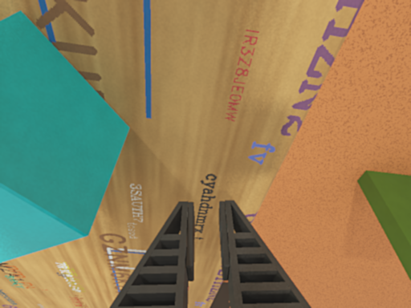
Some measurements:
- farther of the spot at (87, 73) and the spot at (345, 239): The spot at (345, 239)
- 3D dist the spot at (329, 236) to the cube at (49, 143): 1.9m
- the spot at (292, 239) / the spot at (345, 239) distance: 0.3m
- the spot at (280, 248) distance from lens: 1.8m
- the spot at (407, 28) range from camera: 0.8m
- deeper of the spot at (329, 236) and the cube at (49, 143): The spot at (329, 236)
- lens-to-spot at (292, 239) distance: 1.7m
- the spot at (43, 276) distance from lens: 0.2m
